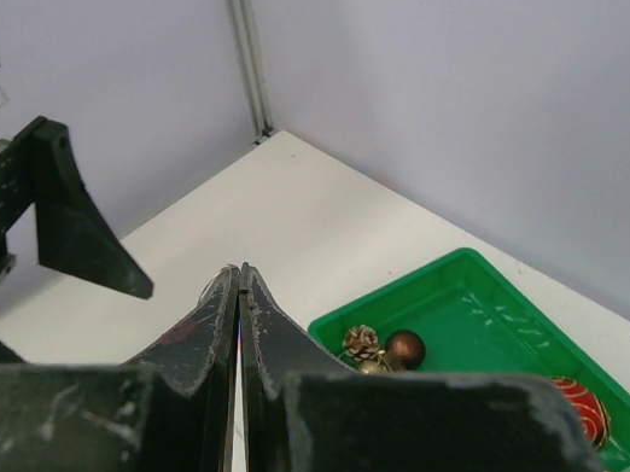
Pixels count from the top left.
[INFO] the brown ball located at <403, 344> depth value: 55.6 centimeters
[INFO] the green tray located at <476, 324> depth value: 60.0 centimeters
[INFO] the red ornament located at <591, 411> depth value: 44.7 centimeters
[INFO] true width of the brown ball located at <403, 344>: 4.4 centimeters
